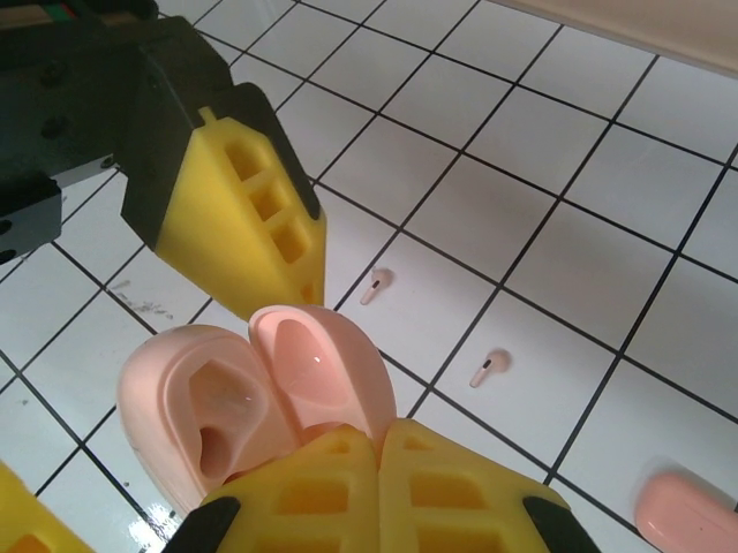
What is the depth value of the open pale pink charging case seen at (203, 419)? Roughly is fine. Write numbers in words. Nine centimetres
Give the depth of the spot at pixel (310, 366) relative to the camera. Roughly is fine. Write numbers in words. Nine centimetres
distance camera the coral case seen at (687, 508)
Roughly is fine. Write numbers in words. Twenty-seven centimetres
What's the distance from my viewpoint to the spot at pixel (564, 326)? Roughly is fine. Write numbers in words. Thirty-five centimetres
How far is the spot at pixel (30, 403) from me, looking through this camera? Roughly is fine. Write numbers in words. Thirty-eight centimetres
